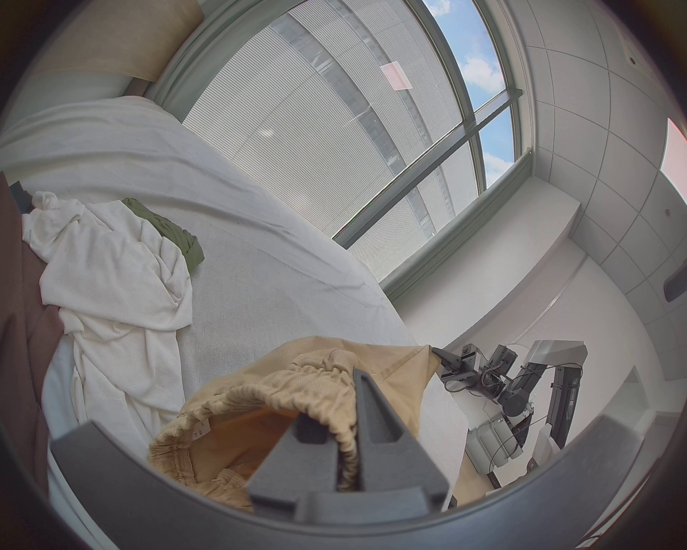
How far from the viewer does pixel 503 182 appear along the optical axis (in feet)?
4.858

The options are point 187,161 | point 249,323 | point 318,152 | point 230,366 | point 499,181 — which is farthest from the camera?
point 499,181

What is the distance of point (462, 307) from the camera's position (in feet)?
5.678

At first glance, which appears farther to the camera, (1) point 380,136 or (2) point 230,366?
(1) point 380,136

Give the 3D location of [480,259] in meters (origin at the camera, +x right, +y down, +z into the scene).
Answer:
(1.503, -0.171, 1.745)

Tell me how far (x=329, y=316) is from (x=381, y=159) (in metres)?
1.239

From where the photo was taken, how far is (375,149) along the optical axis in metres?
1.147

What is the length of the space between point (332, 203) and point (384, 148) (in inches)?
21.85

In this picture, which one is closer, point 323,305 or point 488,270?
point 323,305

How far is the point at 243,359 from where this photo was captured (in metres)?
0.225

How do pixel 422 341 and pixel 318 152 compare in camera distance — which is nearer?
pixel 318 152

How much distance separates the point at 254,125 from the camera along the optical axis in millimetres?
793

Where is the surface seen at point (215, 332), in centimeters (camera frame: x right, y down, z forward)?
(-17.5, 7.8, 21.7)

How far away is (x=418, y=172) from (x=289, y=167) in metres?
0.953

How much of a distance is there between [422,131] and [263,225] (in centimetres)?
142.0

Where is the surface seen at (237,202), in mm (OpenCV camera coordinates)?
(-332, -228, 509)

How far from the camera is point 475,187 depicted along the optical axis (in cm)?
166.8

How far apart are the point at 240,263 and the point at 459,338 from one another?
2.103 m

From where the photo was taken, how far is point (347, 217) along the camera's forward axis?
4.744 ft

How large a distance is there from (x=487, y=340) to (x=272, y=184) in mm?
2783

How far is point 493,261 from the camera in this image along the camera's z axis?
1.662 m

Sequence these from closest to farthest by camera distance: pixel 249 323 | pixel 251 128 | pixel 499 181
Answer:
1. pixel 249 323
2. pixel 251 128
3. pixel 499 181

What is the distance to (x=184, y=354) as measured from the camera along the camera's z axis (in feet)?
0.530
